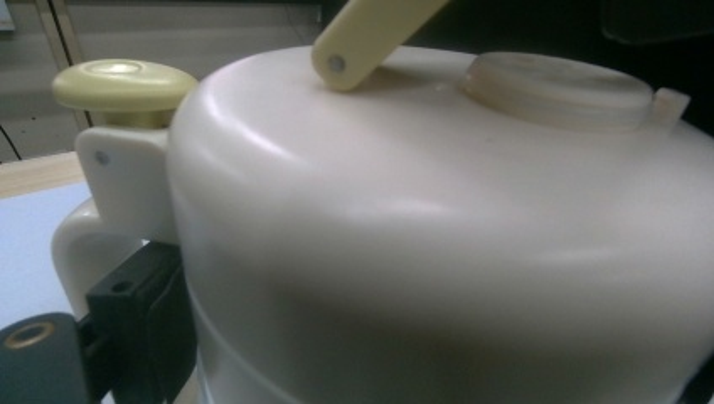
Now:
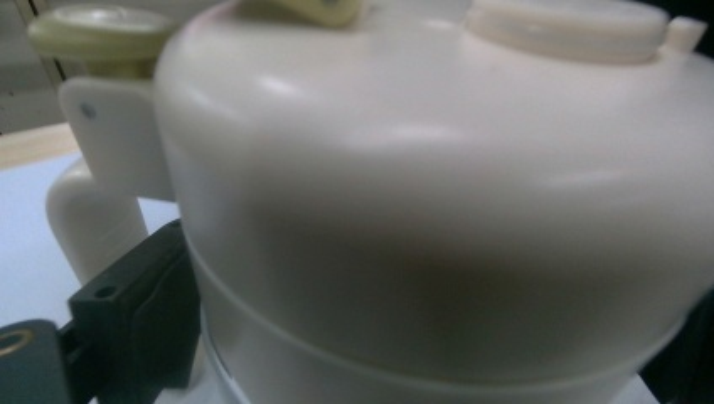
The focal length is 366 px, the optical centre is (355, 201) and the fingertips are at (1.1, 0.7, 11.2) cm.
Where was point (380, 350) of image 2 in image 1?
out of view
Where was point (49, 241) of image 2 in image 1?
[50, 274]
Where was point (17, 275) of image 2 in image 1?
[14, 303]
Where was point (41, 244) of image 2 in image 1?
[41, 273]
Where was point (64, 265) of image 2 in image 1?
[62, 299]
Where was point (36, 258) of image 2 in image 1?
[34, 286]
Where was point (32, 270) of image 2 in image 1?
[30, 299]
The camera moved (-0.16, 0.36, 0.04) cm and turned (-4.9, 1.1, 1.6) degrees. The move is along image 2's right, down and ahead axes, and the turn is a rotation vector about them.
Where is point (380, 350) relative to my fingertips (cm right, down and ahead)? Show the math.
In image 1: out of view, so can't triangulate
Depth by eye ≈ 5.3 cm
Right of the camera = (x - centre x) · depth / focal length = (380 - 355) · 5.3 / 366 = 0.4 cm
Down from the camera = (y - centre y) · depth / focal length = (350 - 201) · 5.3 / 366 = 2.2 cm
Offset = (right, down, depth) - fingertips = (0.4, 2.2, 5.3) - (1.1, 0.7, 11.2) = (-0.7, 1.5, -5.9) cm
Between the fingers? no
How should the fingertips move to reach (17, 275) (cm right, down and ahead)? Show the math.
In image 1: (14, 303)
Lens distortion: small
With the camera's turn undone = (14, 303) rotated by (4.9, -1.1, -1.6) degrees = (11, 281)
Shift in x = 11 - 17 = -6 px, too small to triangulate
Depth by eye ≈ 14.6 cm
Right of the camera = (x - centre x) · depth / focal length = (17 - 355) · 14.6 / 366 = -13.5 cm
Down from the camera = (y - centre y) · depth / focal length = (275 - 201) · 14.6 / 366 = 3.0 cm
Offset = (right, down, depth) - fingertips = (-13.5, 3.0, 14.6) - (1.1, 0.7, 11.2) = (-14.6, 2.3, 3.4) cm
Between the fingers? no
